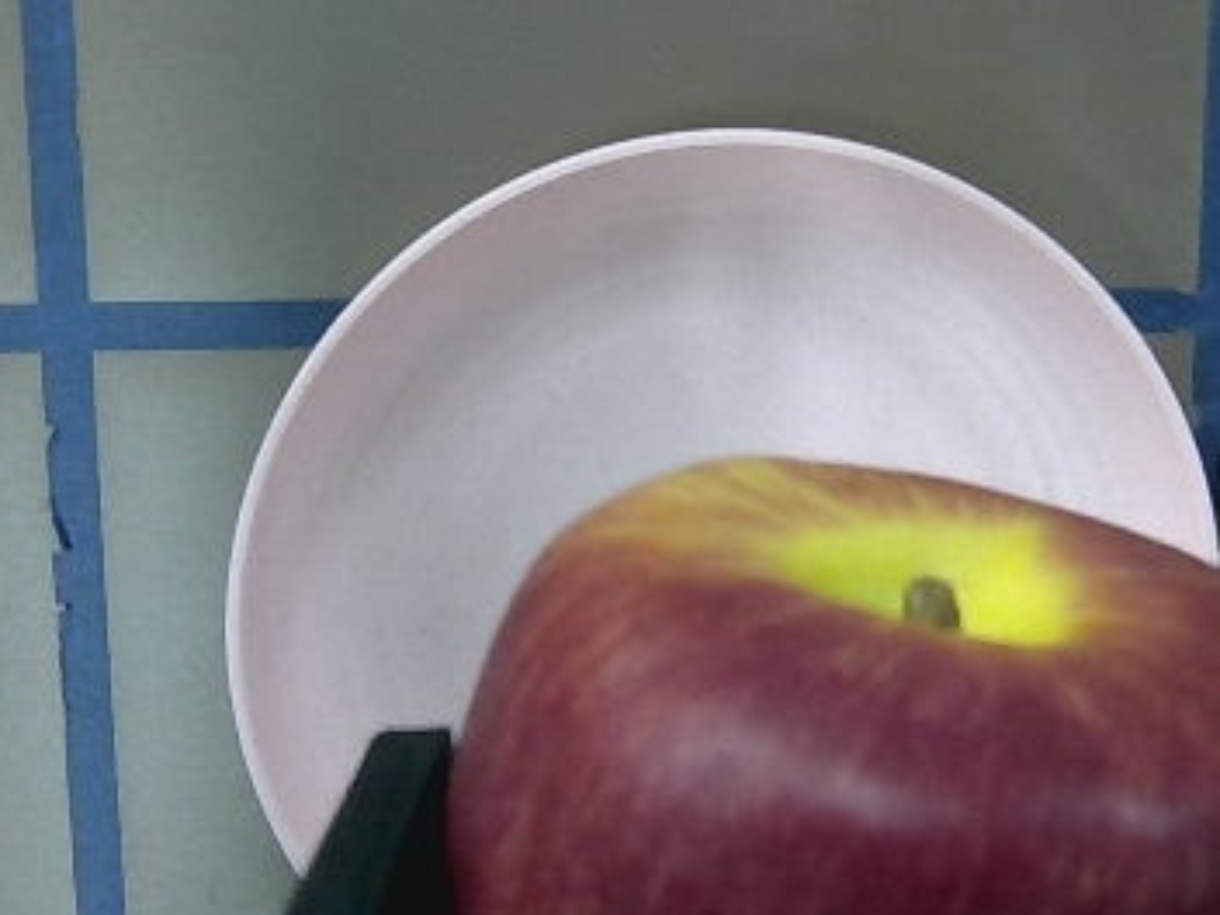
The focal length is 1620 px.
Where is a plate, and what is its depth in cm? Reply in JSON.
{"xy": [656, 303], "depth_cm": 32.9}
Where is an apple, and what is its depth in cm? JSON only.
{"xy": [906, 819], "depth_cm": 10.4}
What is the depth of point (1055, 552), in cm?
13.9
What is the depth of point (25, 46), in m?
0.313
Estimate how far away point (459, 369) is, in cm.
32.2
